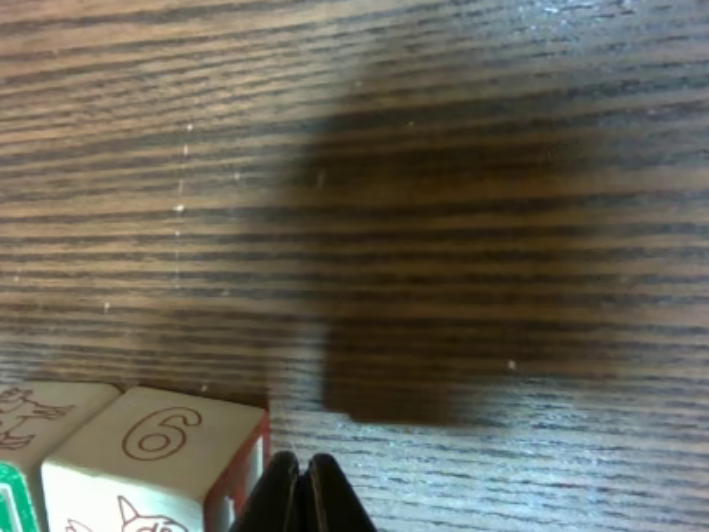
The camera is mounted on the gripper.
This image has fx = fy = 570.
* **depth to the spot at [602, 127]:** 87 millimetres
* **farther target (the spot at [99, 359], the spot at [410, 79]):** The spot at [99, 359]
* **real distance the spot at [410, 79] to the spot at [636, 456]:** 73 millimetres
